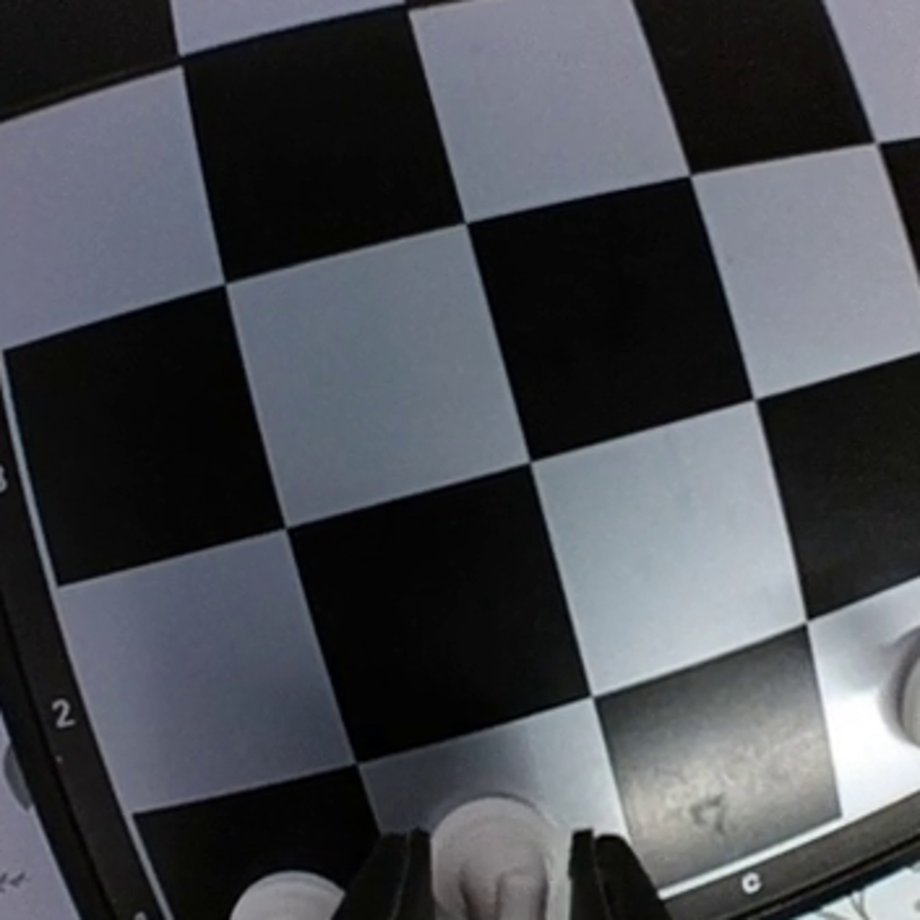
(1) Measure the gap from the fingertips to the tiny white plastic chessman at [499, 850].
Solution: 0.7 centimetres.
